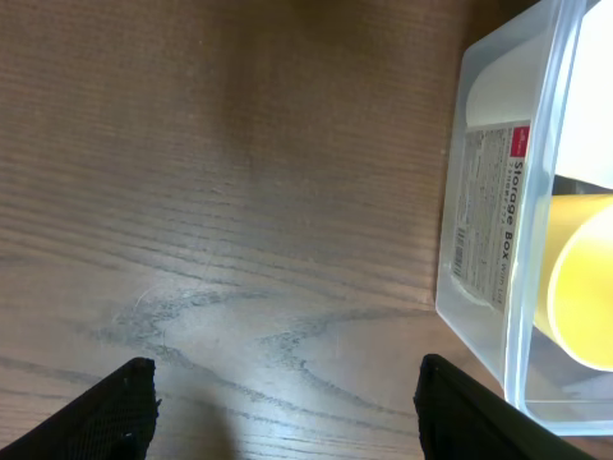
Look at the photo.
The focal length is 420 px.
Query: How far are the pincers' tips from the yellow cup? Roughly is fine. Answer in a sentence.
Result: The yellow cup lies roughly 19cm from the fingertips.
